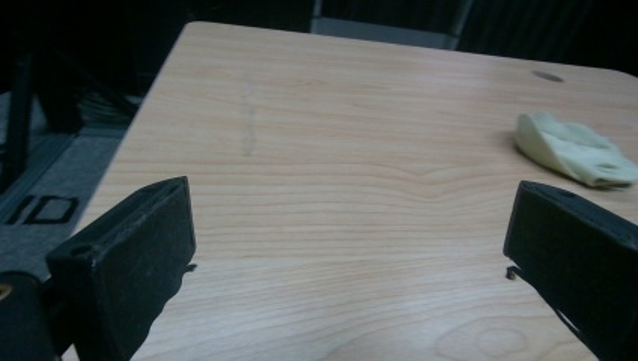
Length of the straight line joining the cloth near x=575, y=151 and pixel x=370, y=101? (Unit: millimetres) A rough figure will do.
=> 185 millimeters
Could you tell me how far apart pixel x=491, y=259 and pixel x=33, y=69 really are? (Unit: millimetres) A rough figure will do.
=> 1278 millimeters
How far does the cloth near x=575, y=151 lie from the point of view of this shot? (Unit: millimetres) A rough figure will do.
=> 279 millimeters
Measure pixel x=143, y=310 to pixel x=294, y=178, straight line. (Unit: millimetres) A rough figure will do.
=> 150 millimeters
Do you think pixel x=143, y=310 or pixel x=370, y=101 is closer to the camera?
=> pixel x=143, y=310
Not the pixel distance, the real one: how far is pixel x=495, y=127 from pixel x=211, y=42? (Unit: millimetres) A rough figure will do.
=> 347 millimeters
